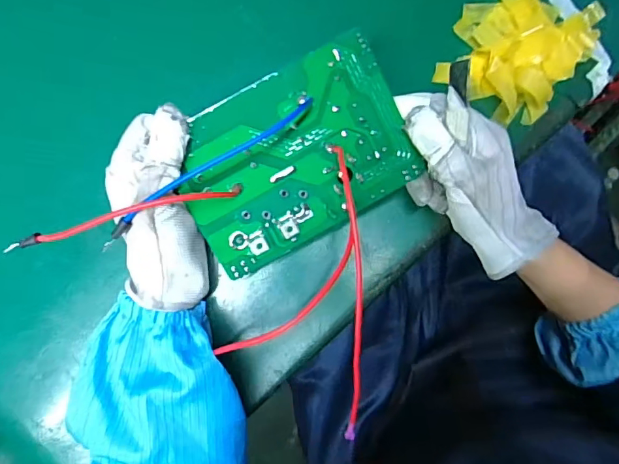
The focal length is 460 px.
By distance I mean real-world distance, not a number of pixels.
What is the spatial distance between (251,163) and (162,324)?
12.2 cm

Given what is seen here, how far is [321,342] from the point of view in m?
0.374

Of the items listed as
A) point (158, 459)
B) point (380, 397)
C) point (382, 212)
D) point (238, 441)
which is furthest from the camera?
point (380, 397)

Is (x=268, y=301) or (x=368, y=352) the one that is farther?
(x=368, y=352)

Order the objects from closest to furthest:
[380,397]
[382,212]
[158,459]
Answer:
1. [158,459]
2. [382,212]
3. [380,397]

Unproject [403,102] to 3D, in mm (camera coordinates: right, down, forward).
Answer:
(64, -90, 329)

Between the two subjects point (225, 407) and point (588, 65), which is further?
point (588, 65)

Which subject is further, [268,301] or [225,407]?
[268,301]

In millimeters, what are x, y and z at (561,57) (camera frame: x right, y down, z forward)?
(204, -143, 398)

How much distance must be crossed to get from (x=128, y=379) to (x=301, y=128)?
7.85 inches

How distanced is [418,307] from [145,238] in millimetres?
341

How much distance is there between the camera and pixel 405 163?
33.5cm

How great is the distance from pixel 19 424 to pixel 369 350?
1.075 feet

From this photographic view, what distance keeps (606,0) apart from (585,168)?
0.482 ft

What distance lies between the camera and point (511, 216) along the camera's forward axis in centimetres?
32.7

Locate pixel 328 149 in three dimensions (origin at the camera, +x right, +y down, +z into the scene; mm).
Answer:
(12, -56, 320)

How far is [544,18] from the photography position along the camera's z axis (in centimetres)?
40.5

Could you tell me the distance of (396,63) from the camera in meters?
0.411

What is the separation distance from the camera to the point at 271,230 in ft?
1.051

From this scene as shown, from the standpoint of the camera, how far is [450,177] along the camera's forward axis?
1.036 ft

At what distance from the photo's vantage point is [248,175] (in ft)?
1.024

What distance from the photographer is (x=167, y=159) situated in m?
0.279

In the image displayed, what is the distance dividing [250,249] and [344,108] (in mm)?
116
